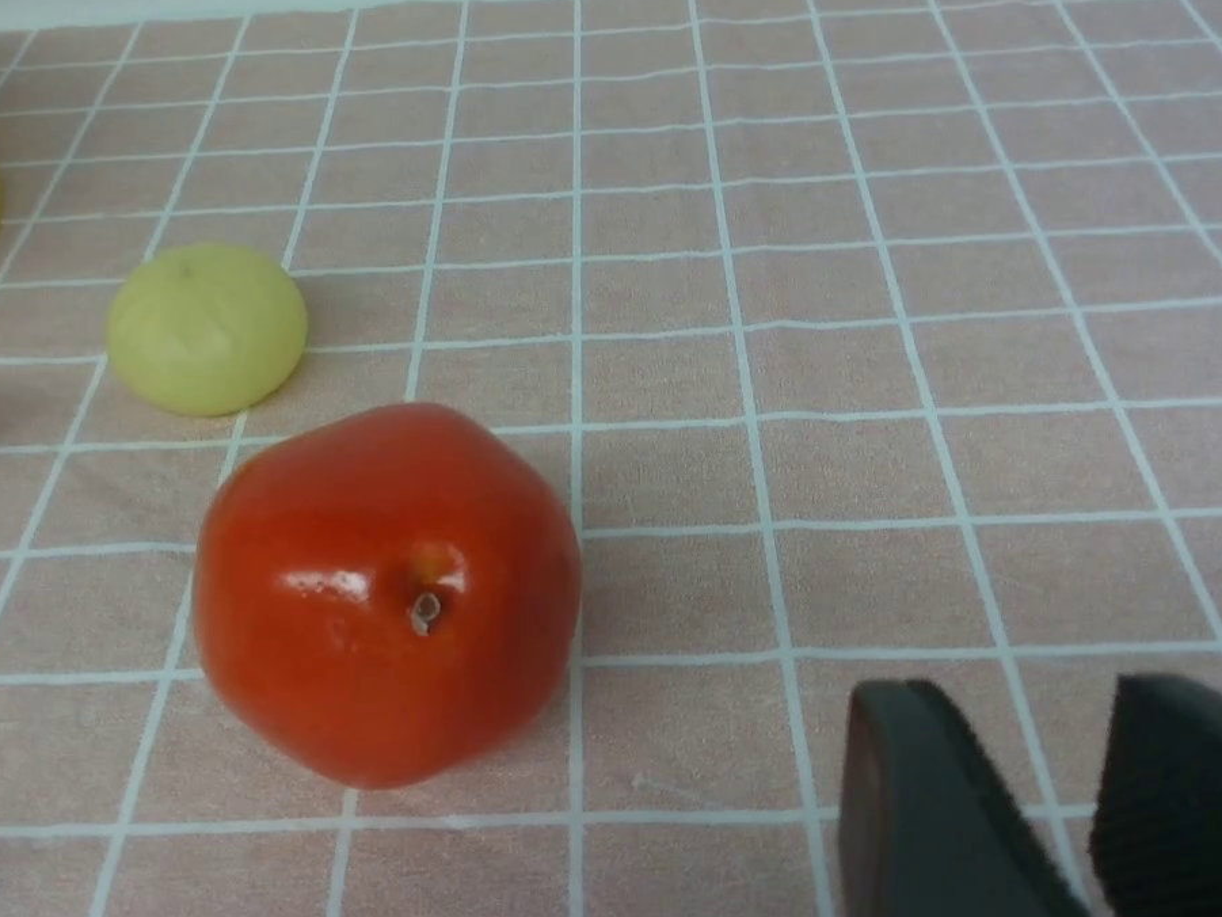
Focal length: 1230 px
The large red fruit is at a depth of 22 cm.
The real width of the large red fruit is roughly 8 cm.
